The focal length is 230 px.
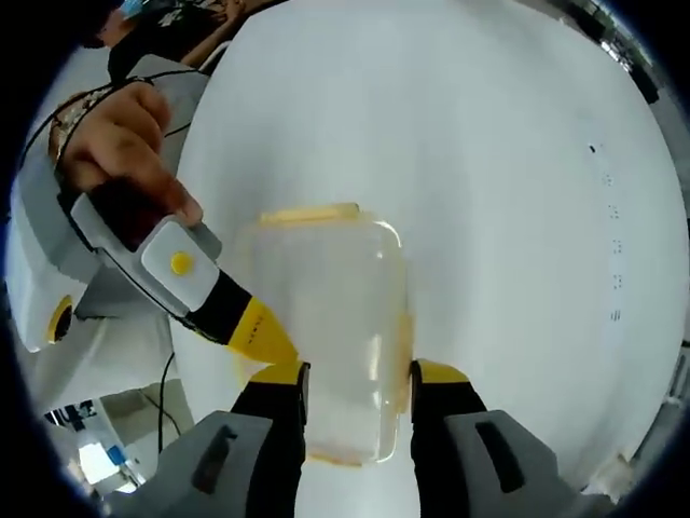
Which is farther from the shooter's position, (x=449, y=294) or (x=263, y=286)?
(x=263, y=286)

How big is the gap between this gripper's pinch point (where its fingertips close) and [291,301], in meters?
0.097

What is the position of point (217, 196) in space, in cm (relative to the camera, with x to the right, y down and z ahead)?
(-16.3, -7.9, 23.0)

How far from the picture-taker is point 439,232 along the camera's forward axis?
0.599ft

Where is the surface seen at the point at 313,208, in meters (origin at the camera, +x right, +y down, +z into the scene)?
(-0.037, -0.050, 0.203)

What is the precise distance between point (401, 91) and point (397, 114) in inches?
1.45

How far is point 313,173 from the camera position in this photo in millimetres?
206

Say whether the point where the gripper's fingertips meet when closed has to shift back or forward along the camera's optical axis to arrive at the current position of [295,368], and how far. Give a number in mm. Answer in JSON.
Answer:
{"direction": "back", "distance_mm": 36}

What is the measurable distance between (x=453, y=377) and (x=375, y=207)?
149 millimetres

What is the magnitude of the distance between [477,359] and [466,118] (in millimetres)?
234

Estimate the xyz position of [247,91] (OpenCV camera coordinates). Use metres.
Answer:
(-0.152, -0.246, 0.232)

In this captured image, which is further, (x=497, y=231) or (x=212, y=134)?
(x=212, y=134)

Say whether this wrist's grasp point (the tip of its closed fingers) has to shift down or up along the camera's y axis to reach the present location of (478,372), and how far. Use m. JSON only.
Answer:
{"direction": "down", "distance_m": 0.046}

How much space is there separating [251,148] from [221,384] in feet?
0.961

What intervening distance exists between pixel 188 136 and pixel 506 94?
45.5cm

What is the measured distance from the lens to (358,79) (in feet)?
0.654

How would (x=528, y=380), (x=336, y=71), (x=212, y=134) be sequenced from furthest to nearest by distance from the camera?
(x=212, y=134) > (x=336, y=71) > (x=528, y=380)

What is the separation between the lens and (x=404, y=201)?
7.44 inches

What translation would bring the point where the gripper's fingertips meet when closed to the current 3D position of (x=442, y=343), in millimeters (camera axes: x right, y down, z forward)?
(66, 15, 52)

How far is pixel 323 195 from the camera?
7.99 inches

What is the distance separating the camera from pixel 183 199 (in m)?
0.084

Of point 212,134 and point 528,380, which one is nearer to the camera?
point 528,380

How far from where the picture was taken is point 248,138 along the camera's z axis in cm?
22.4

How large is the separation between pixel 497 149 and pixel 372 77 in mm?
158

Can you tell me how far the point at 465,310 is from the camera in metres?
0.177

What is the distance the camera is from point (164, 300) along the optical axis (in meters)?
0.066

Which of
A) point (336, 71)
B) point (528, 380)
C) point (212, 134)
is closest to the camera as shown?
point (528, 380)
